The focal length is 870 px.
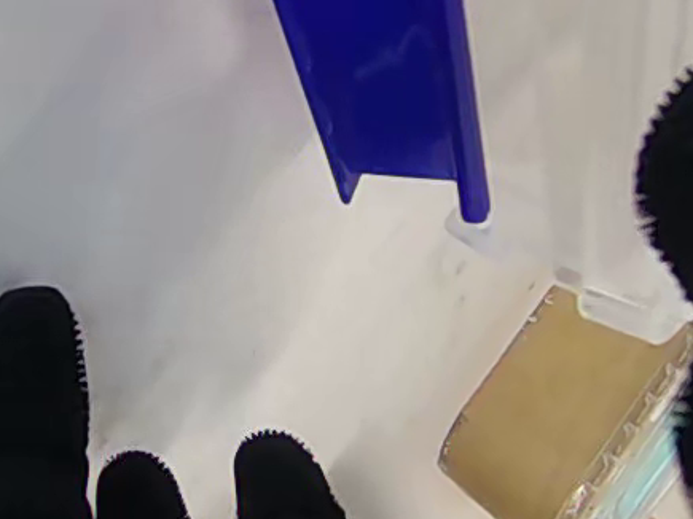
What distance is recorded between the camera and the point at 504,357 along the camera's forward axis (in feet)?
1.162

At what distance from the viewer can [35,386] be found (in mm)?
116

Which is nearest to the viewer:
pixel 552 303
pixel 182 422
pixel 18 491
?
pixel 18 491

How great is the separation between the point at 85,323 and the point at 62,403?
4.5cm

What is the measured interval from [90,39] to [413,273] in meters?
0.142

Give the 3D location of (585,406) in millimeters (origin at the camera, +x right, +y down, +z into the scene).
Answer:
(85, 53, 337)

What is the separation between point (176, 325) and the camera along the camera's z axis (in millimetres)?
181

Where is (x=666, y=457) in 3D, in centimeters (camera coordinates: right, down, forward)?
(12.7, 7.9, 37.7)

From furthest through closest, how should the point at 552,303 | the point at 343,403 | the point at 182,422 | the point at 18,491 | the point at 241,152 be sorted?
the point at 552,303, the point at 343,403, the point at 182,422, the point at 241,152, the point at 18,491

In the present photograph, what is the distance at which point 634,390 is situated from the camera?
1.095 feet

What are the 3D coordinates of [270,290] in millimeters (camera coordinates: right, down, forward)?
(-18, 7, 203)

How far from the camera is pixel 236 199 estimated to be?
17.8 centimetres

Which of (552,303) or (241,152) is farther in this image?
(552,303)

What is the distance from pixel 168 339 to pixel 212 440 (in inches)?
1.67

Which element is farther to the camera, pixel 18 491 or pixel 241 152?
pixel 241 152

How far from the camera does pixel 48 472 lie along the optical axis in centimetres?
10.7

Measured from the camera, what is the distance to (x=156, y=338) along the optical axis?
0.586ft

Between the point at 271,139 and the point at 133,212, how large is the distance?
1.38 inches

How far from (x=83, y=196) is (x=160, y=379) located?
5.6cm

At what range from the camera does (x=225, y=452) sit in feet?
0.729

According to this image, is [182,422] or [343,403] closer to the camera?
[182,422]

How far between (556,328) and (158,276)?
0.715 ft

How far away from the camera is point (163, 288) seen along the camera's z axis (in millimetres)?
173
